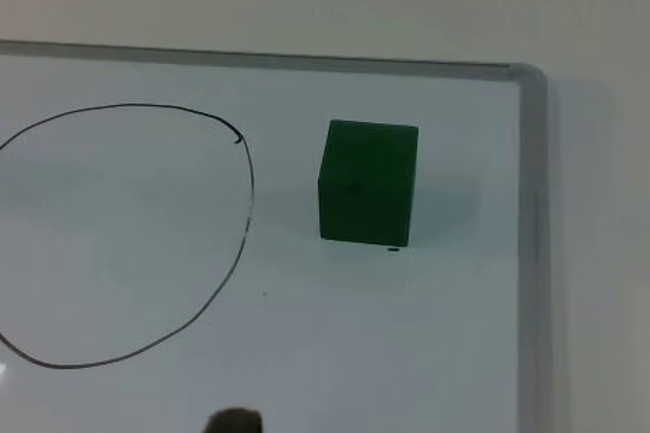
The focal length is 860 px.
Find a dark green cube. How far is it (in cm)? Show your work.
Position in the image: (368, 182)
Edge pixels: (361, 243), (371, 123)
Size in pixels = sqrt((371 - 361)^2 + (243 - 123)^2) = 120 px
Real size ≈ 6.7 cm
Distance from the camera = focal length * real size / size in pixels = 860 * 6.7 / 120 = 48.0 cm
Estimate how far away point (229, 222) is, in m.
0.508
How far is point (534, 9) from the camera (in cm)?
63.0
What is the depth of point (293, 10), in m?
0.652
